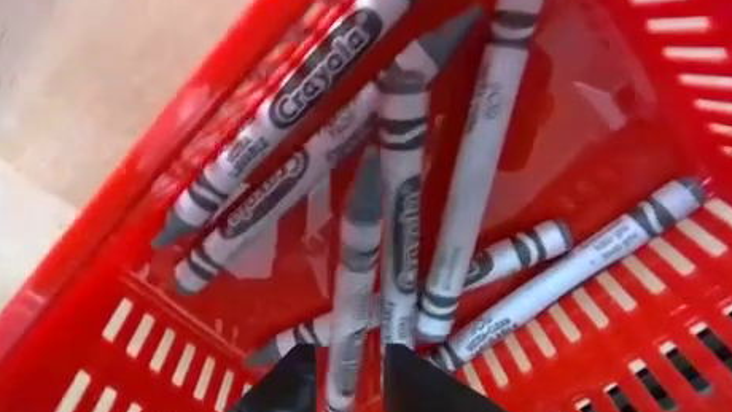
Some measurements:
Would a 3.8 centimeters advance of the gripper push its fingertips past the spot where they're even with the crayon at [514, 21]? Reply YES or NO.
YES.
Left or right: which way does the red basket at [656, 373] travel to reach the crayon in this shot?
Left.
On the screen, to get to the crayon, which vertical direction does the red basket at [656, 373] need to take?
Up.
